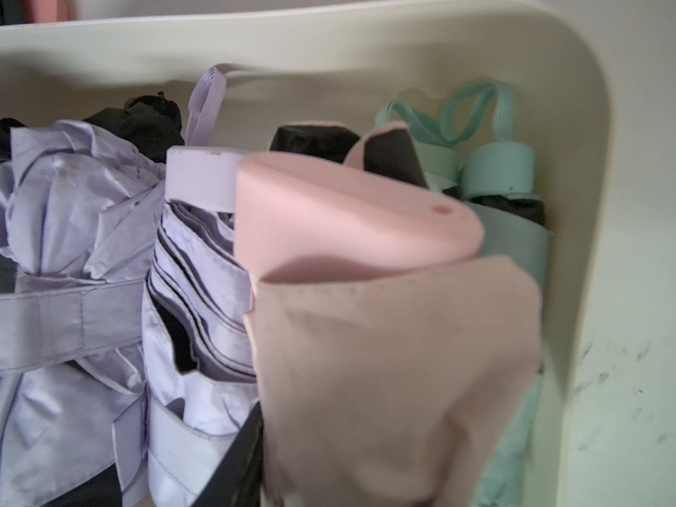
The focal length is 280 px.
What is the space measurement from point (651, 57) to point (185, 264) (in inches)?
10.50

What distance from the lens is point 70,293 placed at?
11.1cm

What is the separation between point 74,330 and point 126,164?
70 mm

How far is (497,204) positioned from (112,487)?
0.214 meters

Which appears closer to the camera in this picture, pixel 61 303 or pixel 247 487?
pixel 247 487

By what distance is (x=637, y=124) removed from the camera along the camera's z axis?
0.171 meters

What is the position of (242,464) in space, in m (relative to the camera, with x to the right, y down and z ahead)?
(-0.022, 0.046, 0.065)

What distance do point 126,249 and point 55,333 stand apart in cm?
4.0

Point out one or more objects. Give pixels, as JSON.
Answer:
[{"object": "mint folded umbrella", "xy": [499, 245]}, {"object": "pink umbrella", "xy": [354, 228]}]

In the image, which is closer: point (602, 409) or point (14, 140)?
point (14, 140)

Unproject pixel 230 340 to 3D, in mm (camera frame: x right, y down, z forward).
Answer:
(-40, 30, 102)

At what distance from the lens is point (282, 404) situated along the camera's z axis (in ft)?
0.196

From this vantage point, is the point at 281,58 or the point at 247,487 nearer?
the point at 247,487

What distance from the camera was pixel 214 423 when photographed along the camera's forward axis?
0.106 m

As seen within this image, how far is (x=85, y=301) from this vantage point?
115 millimetres

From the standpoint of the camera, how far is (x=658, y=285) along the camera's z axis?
170 mm

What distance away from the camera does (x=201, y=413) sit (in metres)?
0.106

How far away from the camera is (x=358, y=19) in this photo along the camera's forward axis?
120 mm
